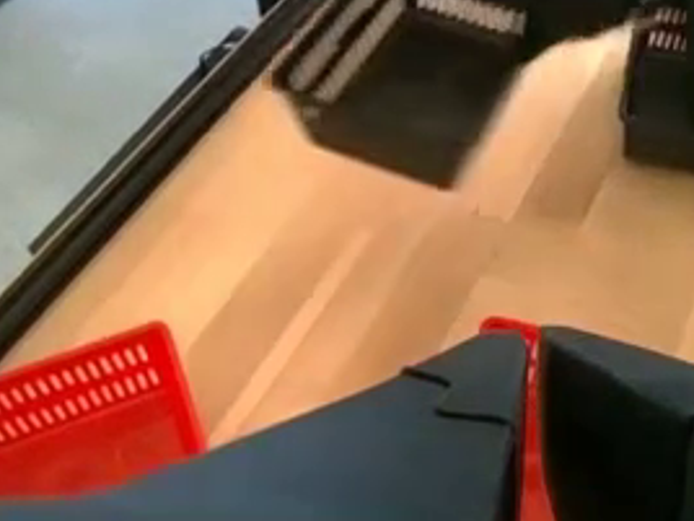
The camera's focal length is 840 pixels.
The depth of pixel (607, 296) is 56.1 centimeters.
Pixel (599, 511) lies at roughly 7.8 centimeters from the camera.
Comparing how far pixel (475, 260) and pixel (472, 431) are from the camera, the nearer is pixel (472, 431).
The distance of pixel (599, 511) from pixel (607, 296) is about 50.8 centimeters.
